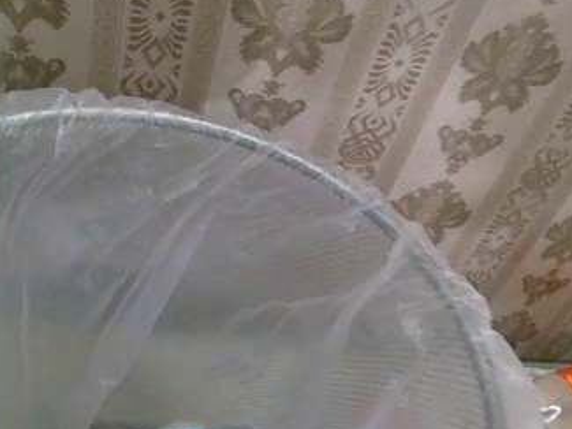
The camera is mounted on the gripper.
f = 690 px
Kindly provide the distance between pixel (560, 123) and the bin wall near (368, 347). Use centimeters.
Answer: The distance is about 25 centimeters.
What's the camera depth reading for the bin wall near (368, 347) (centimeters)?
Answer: Its depth is about 31 centimeters.
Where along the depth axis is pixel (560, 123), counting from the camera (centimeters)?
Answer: About 46 centimeters.
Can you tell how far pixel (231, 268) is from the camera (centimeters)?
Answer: Roughly 36 centimeters.
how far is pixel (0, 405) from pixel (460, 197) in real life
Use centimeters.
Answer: Looks like 33 centimeters.
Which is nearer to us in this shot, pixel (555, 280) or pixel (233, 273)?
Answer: Pixel (233, 273) sits closer.
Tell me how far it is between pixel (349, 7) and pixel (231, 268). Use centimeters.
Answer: roughly 16 centimeters
